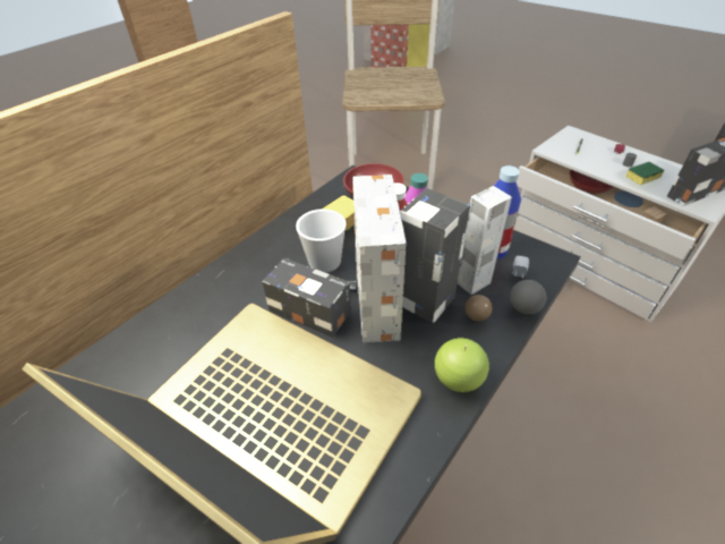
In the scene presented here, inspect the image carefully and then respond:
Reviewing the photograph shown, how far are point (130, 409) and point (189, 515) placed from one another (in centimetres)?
14.8

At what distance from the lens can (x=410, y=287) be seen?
2.461 ft

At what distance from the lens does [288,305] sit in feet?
2.473

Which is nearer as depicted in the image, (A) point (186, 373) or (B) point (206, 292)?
(A) point (186, 373)

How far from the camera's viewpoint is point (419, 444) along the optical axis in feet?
2.037

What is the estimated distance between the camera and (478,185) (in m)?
2.332

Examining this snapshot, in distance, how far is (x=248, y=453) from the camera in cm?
60.4

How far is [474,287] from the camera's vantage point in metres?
0.801

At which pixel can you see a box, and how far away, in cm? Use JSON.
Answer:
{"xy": [483, 238], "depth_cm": 72.2}

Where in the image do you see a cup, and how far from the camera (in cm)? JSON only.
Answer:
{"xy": [322, 228], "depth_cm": 87.0}

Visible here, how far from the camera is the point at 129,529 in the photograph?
55.3 cm

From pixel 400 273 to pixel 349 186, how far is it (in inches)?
17.32

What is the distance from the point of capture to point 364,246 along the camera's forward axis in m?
0.601

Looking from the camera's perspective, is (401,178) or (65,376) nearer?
(65,376)

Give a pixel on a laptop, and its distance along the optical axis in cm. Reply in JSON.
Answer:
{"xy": [257, 428], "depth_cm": 62.9}

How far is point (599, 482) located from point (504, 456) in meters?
0.257

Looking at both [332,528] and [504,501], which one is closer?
[332,528]

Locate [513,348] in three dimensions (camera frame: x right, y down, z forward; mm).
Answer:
(237, 120, 730)

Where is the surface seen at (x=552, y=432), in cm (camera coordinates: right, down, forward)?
(56.9, 48.1, 139.4)

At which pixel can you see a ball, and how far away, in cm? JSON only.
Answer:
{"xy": [528, 297], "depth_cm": 74.1}

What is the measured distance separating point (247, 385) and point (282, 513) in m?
0.231
